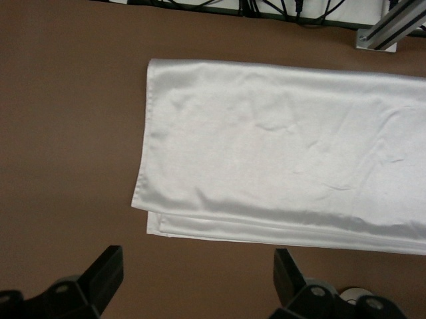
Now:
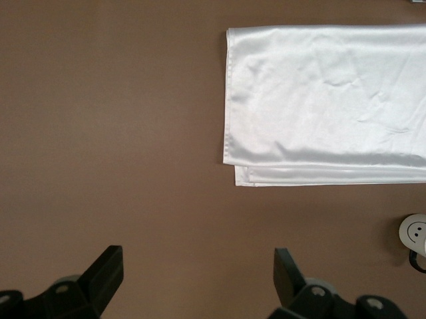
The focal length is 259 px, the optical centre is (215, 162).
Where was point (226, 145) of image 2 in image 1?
[138, 186]
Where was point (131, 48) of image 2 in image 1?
[48, 71]
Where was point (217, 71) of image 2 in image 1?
[138, 103]
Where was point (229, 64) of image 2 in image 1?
[149, 97]
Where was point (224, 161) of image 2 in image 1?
[132, 205]
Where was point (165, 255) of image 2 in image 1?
hidden
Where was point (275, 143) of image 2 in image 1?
[195, 189]
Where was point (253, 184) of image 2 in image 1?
[166, 234]
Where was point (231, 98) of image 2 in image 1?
[150, 134]
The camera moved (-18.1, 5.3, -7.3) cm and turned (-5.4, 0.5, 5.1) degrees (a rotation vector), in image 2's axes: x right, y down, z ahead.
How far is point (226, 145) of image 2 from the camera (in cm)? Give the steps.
Match in image 1: (138, 186)
Lens distortion: small
With the camera's turn undone = (138, 186) rotated by (5.4, -0.5, -5.1) degrees = (137, 168)
Shift in x = 137 − 226 = -89 px
Pixels from centre = 137 − 215 = -78 px
Depth = (focal length × move right − pixels from centre × move ahead) / shift = (259 × (-18.1) − (-78) × (-7.3)) / (-89) = (-4687.9 − 569.4) / (-89) = -5257.3 / (-89) = 59.1 cm
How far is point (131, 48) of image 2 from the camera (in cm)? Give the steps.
Match in image 1: (48, 71)
Lens distortion: small
With the camera's turn undone = (48, 71) rotated by (5.4, -0.5, -5.1) degrees = (30, 58)
Shift in x = 30 − 131 = -101 px
Pixels from centre = 30 − 215 = -185 px
Depth = (focal length × move right − pixels from centre × move ahead) / shift = (259 × (-18.1) − (-185) × (-7.3)) / (-101) = (-4687.9 − 1350.5) / (-101) = -6038.4 / (-101) = 59.8 cm
